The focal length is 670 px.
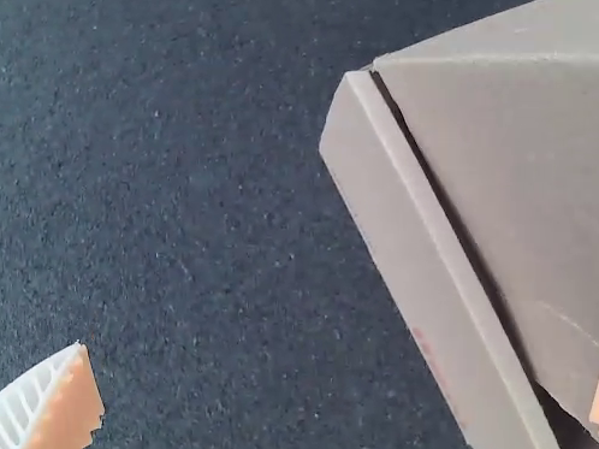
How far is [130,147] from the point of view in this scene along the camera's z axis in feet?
0.80

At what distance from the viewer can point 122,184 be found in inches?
9.49

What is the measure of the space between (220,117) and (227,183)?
2.6 centimetres

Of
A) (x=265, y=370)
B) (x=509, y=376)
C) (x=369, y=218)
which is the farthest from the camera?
(x=265, y=370)

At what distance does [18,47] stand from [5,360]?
12.8cm

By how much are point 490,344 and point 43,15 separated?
0.719 ft

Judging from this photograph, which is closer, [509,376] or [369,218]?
[509,376]

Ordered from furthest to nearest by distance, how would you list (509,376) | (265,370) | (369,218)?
(265,370) > (369,218) > (509,376)

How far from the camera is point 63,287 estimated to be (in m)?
0.23

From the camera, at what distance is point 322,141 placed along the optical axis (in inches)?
9.15

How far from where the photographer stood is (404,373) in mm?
239

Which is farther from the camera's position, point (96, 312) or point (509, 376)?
point (96, 312)

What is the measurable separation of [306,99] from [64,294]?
0.388 ft

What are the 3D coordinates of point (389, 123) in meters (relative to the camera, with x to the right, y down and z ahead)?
(0.022, -0.025, 0.160)

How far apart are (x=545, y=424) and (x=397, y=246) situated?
0.07 m

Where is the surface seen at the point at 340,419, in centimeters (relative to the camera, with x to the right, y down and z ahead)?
(1.5, 7.1, 23.5)

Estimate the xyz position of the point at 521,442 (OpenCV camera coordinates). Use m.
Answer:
(0.056, 0.056, 0.155)

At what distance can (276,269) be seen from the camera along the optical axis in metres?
0.24

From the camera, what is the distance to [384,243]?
0.690 ft

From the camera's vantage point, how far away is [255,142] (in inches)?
9.69

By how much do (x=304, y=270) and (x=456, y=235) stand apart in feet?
0.28

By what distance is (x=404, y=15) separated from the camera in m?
0.26

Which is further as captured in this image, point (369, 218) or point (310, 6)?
point (310, 6)
